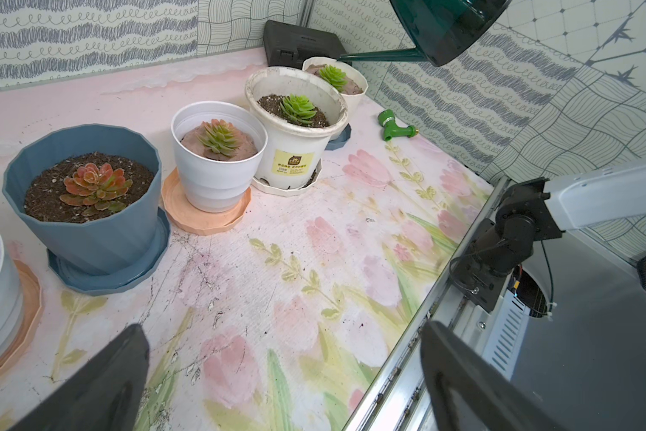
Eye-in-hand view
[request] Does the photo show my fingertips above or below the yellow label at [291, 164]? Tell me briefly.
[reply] The fingertips appear below the yellow label at [291, 164] in the photo.
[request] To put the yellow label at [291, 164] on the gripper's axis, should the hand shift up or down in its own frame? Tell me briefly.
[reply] Move the gripper down.
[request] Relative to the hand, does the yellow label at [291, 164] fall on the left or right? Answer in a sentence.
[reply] Relative to my fingers, the yellow label at [291, 164] is on my right.
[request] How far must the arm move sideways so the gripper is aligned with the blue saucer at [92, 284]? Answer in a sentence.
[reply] Lining my fingers up with the blue saucer at [92, 284] takes a sideways move of 8.7in to the left.
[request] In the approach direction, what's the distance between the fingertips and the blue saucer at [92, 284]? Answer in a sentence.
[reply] The forward offset of the blue saucer at [92, 284] from the gripper's fingertips along the gripper's axis is 7.1in.
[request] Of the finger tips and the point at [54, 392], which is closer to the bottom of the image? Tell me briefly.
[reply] The point at [54, 392] is closer to the bottom edge than the finger tips.
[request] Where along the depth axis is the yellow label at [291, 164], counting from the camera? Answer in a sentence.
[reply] Seen from the camera, the yellow label at [291, 164] lies at a depth of 18.0in.
